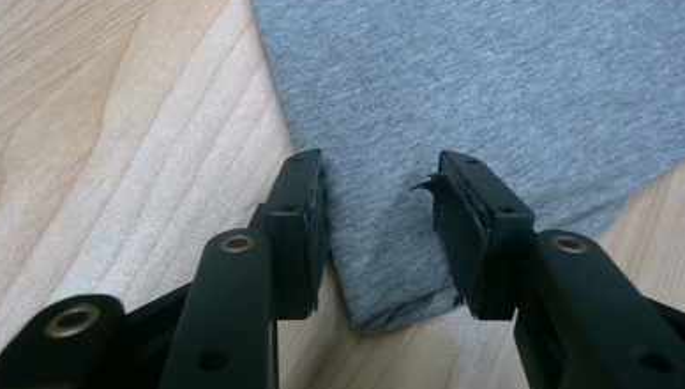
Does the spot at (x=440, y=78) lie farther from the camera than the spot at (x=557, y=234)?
yes
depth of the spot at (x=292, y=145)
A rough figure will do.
about 0.12 meters
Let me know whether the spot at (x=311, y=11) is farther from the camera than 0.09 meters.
yes
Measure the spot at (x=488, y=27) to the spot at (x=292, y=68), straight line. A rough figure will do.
about 0.07 meters
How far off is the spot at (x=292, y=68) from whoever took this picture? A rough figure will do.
about 0.13 meters
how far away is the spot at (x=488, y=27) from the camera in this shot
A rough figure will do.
about 0.14 meters
